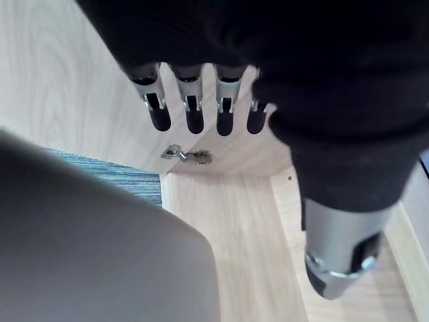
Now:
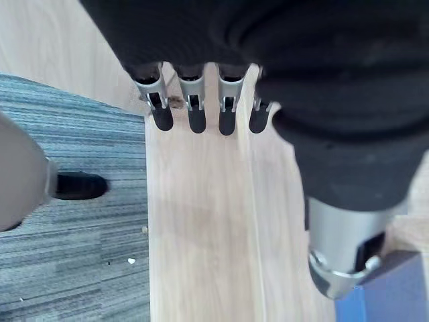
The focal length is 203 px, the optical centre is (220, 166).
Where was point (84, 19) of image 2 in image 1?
[115, 66]
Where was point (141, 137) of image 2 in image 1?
[156, 199]
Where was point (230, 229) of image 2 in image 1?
[273, 312]
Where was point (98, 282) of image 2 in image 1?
out of view
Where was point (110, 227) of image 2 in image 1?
out of view
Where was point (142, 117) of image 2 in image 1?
[157, 175]
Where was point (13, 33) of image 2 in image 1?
[12, 86]
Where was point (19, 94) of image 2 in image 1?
hidden
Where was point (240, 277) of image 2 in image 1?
out of view
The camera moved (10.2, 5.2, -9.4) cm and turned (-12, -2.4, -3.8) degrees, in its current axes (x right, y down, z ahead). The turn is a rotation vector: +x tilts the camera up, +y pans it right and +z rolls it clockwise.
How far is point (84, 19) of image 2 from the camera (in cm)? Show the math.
Match in image 1: (115, 66)
Lens distortion: small
Corrected for the turn = (115, 66) rotated by (12, 2.4, 3.8) degrees = (121, 1)
Parallax in x = 121 - 84 = 37 px
Pixels from centre = 121 - 220 = -99 px
Depth = (focal length * move right - pixels from centre * move ahead) / parallax = (203 * 10.2 - (-99) * (-9.4)) / 37 = (2070.6 - 930.6) / 37 = 1140 / 37 = 30.8 cm
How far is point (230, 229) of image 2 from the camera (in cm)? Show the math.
Match in image 1: (273, 312)
Lens distortion: small
Corrected for the turn = (273, 312) rotated by (12, 2.4, 3.8) degrees = (268, 259)
Parallax in x = 268 - 230 = 38 px
Pixels from centre = 268 - 220 = 48 px
Depth = (focal length * move right - pixels from centre * move ahead) / parallax = (203 * 10.2 - 48 * (-9.4)) / 38 = (2070.6 - (-451.2)) / 38 = 2521.8 / 38 = 66.4 cm
